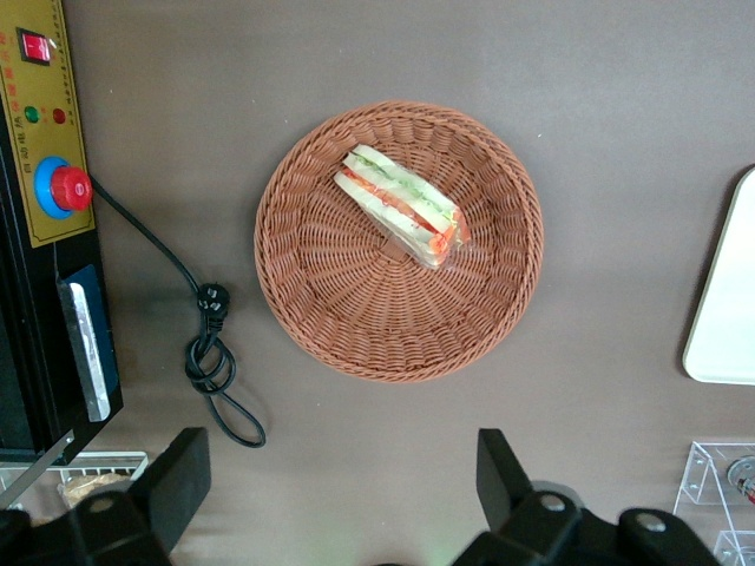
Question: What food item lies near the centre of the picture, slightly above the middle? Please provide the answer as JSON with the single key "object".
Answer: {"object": "sandwich"}

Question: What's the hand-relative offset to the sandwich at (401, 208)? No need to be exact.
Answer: The arm brings its fingertips to the sandwich at (401, 208) by translating the gripper 3 cm to the right, 8 cm up and 26 cm forward.

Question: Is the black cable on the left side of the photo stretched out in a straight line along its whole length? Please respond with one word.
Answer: No

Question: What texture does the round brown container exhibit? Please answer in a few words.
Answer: A woven, wicker-like texture

